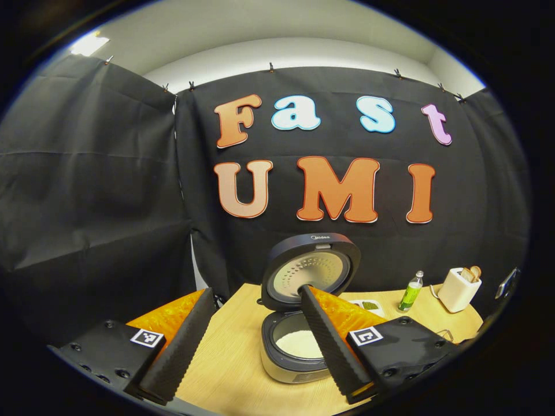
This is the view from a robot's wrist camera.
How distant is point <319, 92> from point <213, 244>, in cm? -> 109.1 cm.
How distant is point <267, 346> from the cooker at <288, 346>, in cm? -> 13.0 cm.
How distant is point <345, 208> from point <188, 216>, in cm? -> 83.1 cm.
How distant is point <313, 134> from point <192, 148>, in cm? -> 65.1 cm.
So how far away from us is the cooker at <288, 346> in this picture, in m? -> 0.354 m.
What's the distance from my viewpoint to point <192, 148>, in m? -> 0.901 m.
